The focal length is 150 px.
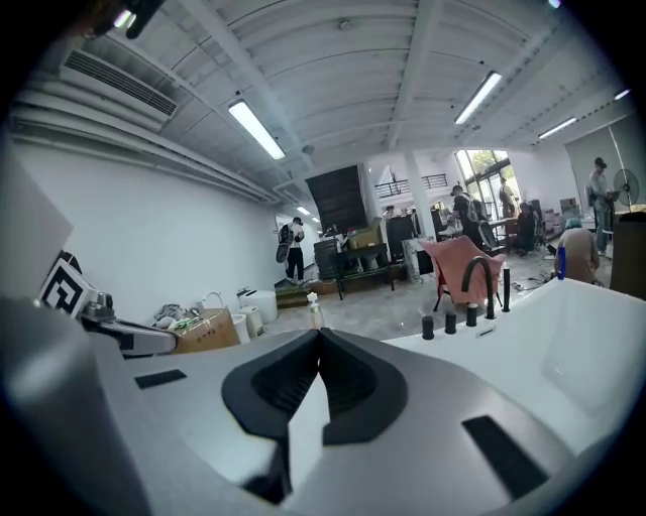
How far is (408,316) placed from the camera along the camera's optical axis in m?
1.594

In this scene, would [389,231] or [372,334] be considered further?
[389,231]

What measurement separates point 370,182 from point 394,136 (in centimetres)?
108.1

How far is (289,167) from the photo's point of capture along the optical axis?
3079 mm

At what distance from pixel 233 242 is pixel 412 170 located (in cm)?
388.6

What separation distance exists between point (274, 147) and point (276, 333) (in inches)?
105.09

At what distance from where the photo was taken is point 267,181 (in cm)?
341.0

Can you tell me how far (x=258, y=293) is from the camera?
100.96 inches

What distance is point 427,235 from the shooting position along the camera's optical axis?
2706mm

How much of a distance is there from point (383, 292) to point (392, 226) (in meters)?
1.438

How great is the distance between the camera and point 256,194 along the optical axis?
10.893 ft

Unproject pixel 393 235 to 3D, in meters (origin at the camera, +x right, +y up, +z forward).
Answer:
(1.456, 0.421, 3.024)

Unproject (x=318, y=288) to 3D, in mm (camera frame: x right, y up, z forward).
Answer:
(-115, -722, 3232)

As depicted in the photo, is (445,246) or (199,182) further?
(199,182)

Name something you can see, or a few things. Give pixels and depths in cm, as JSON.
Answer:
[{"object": "bottle", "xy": [315, 311], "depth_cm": 59.2}]

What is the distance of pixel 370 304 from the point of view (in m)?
2.194

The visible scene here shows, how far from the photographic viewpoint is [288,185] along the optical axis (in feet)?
12.088

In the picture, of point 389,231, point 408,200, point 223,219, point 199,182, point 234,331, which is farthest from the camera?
point 408,200
